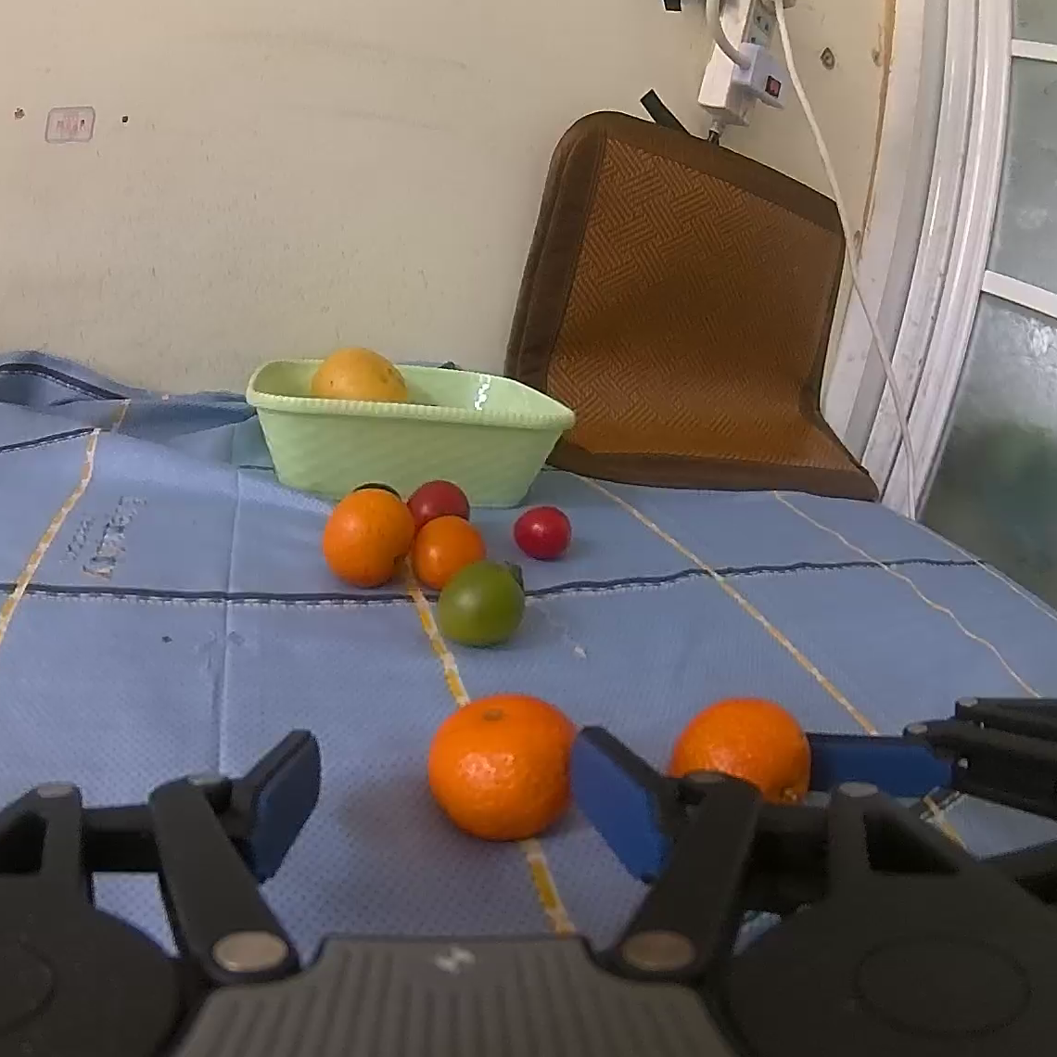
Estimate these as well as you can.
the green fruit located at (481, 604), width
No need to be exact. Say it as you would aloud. thirty-one millimetres
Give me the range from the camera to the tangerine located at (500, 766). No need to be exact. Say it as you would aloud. one hundred sixty-one millimetres
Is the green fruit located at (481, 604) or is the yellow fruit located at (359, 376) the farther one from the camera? the yellow fruit
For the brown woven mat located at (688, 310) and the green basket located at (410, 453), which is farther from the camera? the brown woven mat
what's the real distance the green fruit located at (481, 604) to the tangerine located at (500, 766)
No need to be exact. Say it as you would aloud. eighty-four millimetres
